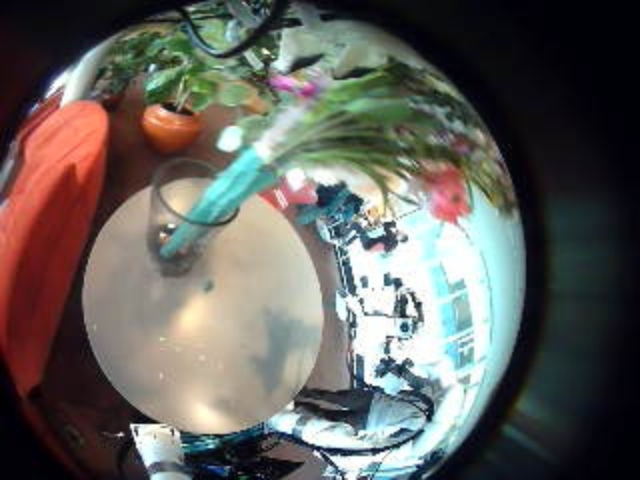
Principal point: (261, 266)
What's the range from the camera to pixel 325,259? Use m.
Roughly 2.811 m.
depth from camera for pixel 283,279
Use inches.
Roughly 23.3 in.
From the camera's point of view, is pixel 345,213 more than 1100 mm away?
Yes.
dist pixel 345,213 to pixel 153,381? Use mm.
Roughly 3027 mm.
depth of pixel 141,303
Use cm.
Roughly 27.0 cm.
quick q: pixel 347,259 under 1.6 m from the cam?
No.
